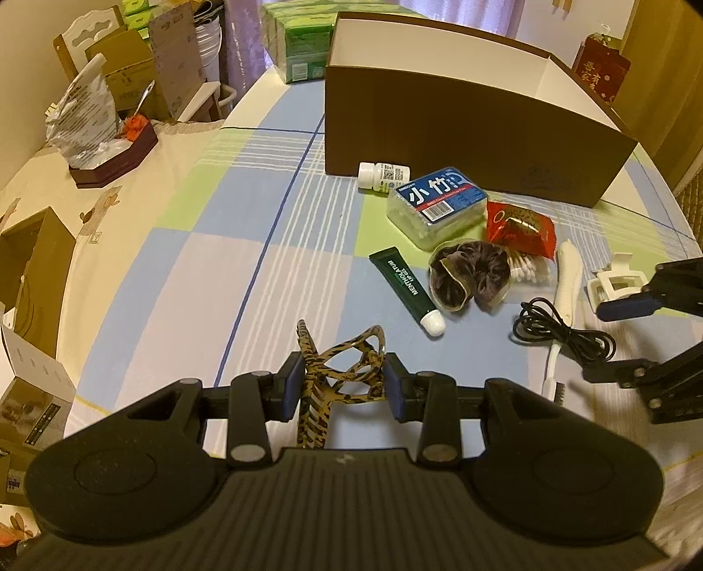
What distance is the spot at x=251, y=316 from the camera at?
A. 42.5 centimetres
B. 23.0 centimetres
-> B
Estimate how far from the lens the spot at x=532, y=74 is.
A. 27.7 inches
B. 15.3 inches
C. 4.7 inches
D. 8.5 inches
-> B
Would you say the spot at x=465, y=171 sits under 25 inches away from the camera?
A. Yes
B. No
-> A
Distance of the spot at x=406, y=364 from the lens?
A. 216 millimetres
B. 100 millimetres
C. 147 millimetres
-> A
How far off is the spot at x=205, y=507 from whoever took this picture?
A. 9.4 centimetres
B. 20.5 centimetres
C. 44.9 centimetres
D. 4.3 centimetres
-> D
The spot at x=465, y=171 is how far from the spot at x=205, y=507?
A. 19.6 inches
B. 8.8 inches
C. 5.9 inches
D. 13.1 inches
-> D
